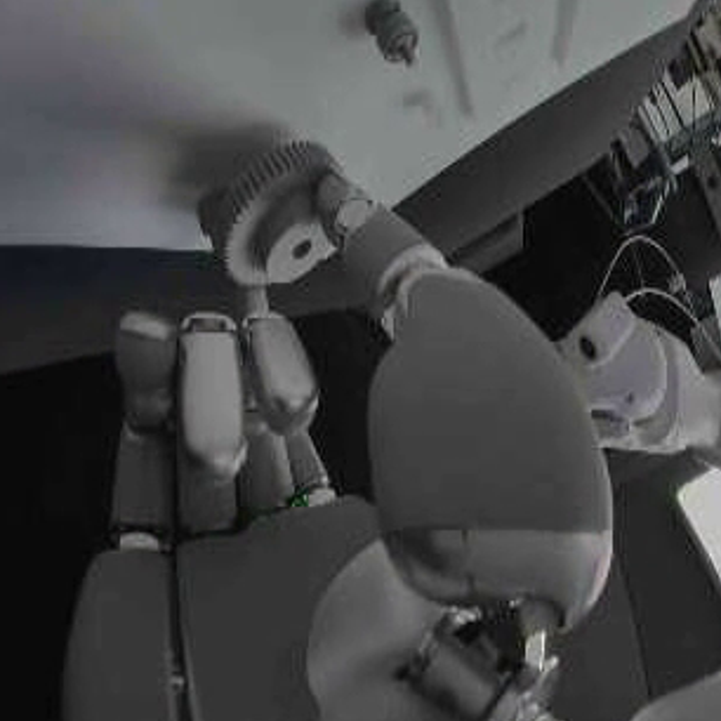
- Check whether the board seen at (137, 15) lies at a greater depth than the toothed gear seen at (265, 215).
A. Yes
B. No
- B
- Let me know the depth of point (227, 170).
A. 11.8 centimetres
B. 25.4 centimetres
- A
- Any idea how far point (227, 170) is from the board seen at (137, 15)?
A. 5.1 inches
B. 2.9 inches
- B
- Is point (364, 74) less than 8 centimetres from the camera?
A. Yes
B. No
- B
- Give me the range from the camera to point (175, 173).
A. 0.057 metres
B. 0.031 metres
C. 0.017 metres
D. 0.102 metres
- D
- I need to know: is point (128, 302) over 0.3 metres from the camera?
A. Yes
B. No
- B
